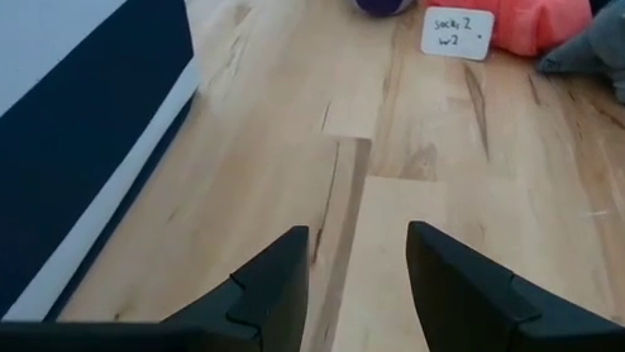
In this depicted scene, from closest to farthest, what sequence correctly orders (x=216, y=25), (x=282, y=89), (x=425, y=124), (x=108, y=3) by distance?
(x=108, y=3)
(x=425, y=124)
(x=282, y=89)
(x=216, y=25)

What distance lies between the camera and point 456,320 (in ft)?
0.253

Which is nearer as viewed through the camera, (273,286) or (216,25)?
(273,286)

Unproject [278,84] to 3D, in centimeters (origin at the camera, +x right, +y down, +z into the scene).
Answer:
(-2.5, -7.0, 31.3)

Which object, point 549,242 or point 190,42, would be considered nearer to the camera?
point 549,242

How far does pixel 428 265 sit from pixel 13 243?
167mm

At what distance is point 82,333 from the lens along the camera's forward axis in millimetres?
35

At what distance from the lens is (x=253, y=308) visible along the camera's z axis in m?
0.063

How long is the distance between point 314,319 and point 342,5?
1.001 ft

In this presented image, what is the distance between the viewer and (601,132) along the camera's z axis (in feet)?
0.813

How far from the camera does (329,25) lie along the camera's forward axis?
36.5cm

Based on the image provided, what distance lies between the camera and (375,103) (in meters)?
0.287

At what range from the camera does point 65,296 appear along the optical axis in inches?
8.06

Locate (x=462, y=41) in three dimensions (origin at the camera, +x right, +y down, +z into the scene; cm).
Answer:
(11.5, -10.3, 30.7)

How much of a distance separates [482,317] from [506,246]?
154 millimetres

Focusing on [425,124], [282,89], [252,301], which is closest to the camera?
[252,301]

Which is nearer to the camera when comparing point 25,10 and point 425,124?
point 25,10

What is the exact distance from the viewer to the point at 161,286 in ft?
0.683

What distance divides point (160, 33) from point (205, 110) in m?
0.067

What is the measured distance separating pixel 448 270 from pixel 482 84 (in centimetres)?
24.7

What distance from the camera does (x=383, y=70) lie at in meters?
0.313

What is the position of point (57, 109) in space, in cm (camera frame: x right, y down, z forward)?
(-11.1, -2.9, 18.0)
